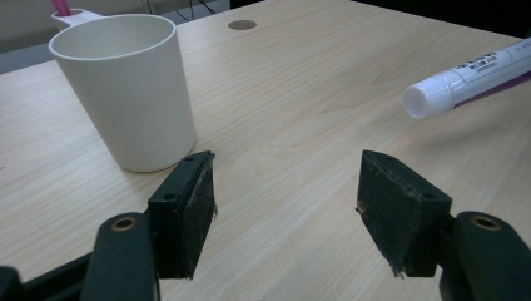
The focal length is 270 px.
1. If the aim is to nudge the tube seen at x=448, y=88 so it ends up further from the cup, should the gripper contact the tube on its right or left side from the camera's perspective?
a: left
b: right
a
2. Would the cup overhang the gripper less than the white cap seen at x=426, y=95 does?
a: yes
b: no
b
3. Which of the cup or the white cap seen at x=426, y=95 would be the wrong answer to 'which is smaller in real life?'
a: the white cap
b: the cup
b
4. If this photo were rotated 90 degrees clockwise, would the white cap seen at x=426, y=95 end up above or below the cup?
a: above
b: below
b
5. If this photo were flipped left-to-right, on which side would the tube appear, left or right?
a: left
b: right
a
